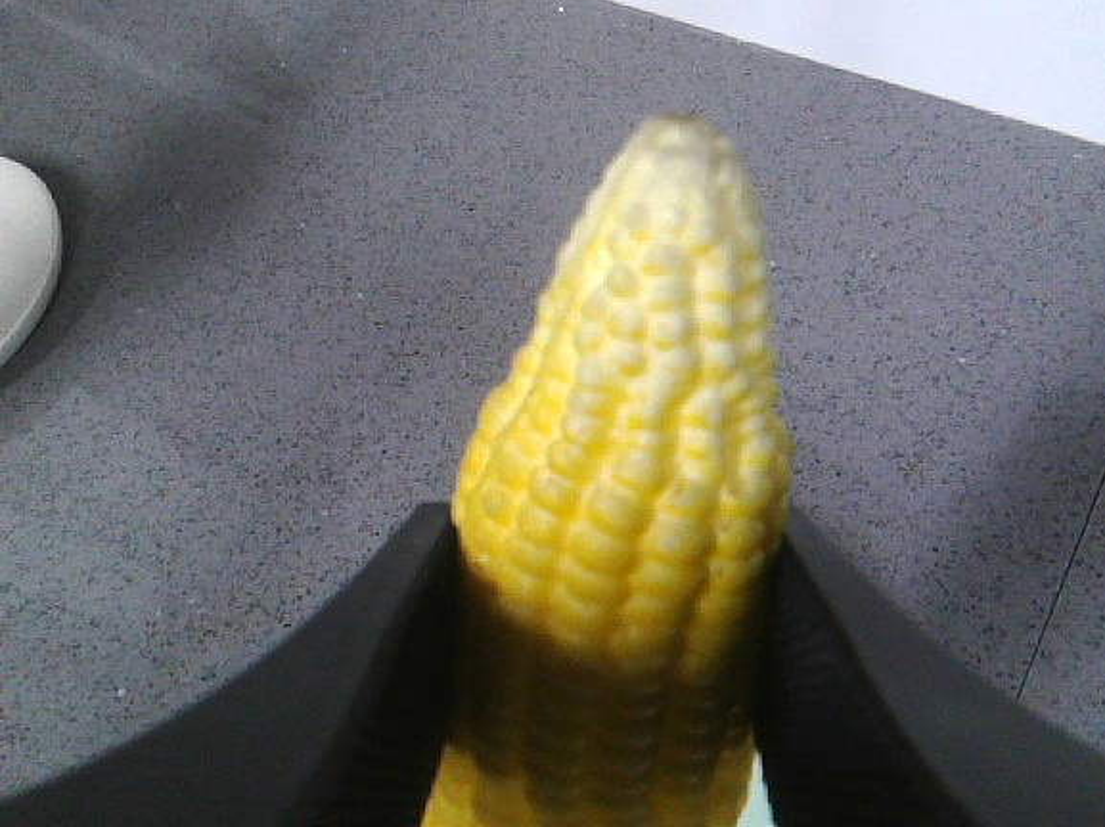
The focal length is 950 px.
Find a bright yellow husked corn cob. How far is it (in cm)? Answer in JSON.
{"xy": [619, 506], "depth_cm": 9.8}
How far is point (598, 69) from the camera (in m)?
0.597
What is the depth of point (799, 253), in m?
0.508
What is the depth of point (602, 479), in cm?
9.9
